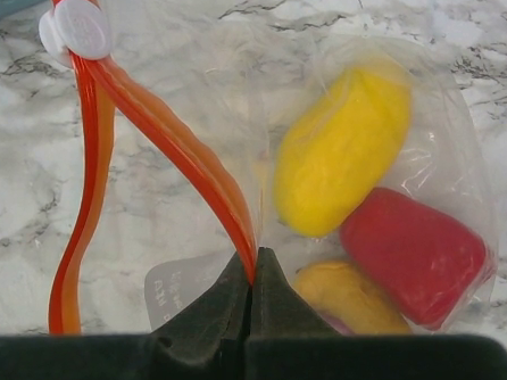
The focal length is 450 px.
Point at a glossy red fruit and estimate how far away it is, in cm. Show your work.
Location: (420, 253)
Edge pixels: (365, 200), (461, 295)
Size in the image = sqrt((461 - 365)**2 + (295 - 200)**2) = 135 px
Actual size ~ 8.0 cm
Depth = focal length * actual size / size in the image = 450 * 8.0 / 135 = 26.7 cm
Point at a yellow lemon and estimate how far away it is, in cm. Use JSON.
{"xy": [346, 140], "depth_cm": 26.5}
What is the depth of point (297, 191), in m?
0.272
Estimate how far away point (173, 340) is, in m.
0.075
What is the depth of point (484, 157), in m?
0.308
